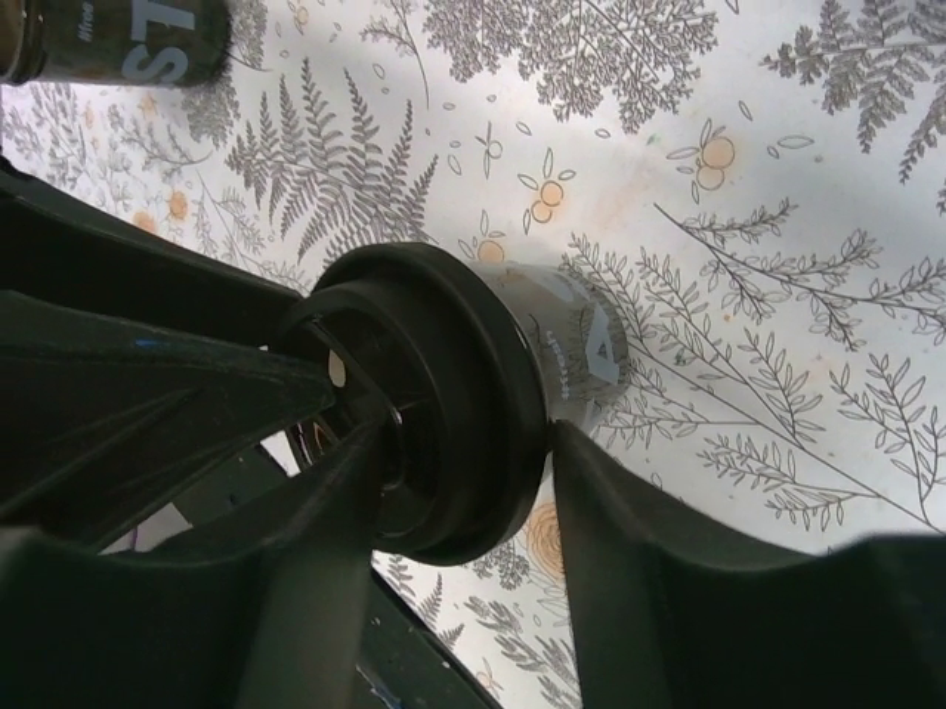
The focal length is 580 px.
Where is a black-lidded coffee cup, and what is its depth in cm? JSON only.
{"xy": [470, 355], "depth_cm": 13.4}
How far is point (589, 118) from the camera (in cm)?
20.8
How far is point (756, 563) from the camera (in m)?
0.06
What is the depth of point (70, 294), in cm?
14.6
